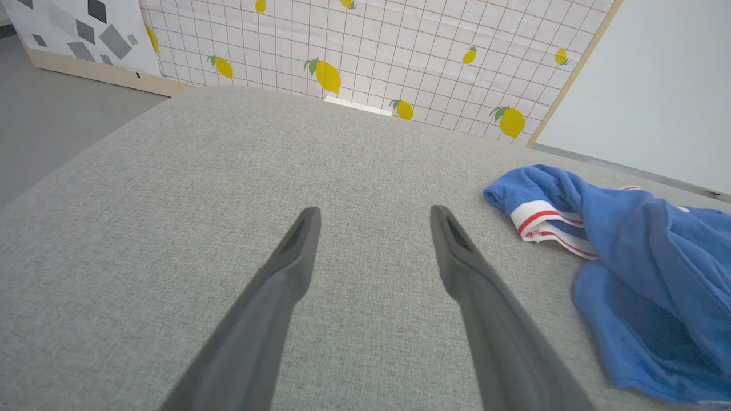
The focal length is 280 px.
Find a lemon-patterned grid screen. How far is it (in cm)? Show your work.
Location: (365, 57)
Opposite edges: (160, 72), (575, 72)
Apparent size = 575 - 160 = 415 px
Real size ≈ 127.9 cm
Distance = focal length * real size / apparent size = 280 * 127.9 / 415 = 86.3 cm
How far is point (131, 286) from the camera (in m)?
0.159
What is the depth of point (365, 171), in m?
0.271
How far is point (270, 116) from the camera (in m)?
0.328
